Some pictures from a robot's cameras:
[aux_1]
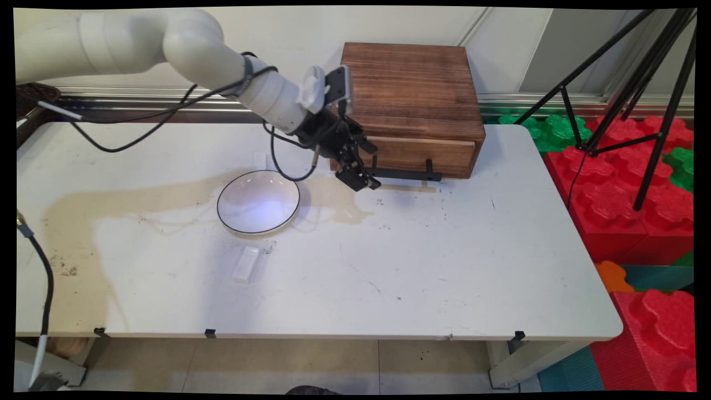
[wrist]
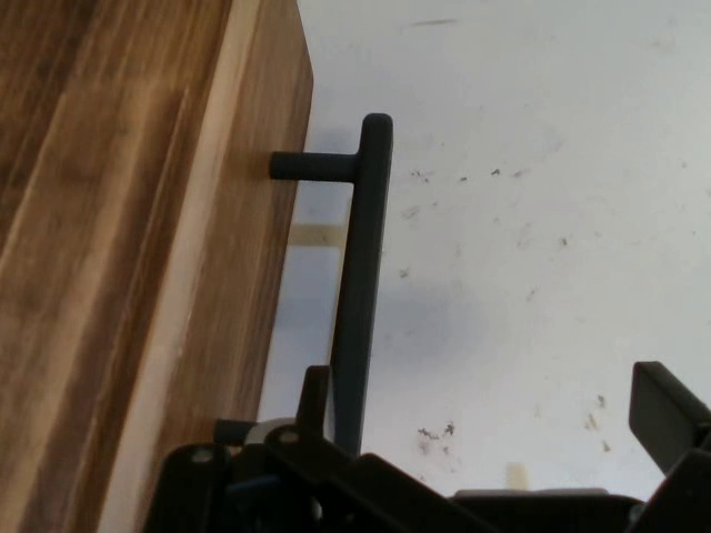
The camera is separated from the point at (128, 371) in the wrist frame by 20.7 centimeters.
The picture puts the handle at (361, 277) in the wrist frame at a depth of 28.8 centimeters.
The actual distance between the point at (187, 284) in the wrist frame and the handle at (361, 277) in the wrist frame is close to 8.7 centimeters.
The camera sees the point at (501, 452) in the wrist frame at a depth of 30.5 centimeters.
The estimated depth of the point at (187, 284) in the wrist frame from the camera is 22.3 centimeters.
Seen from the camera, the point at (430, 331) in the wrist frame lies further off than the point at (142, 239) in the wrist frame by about 11.8 centimeters.
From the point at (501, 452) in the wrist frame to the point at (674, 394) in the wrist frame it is 16.9 centimeters.
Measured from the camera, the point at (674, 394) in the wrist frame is 14.7 centimeters away.
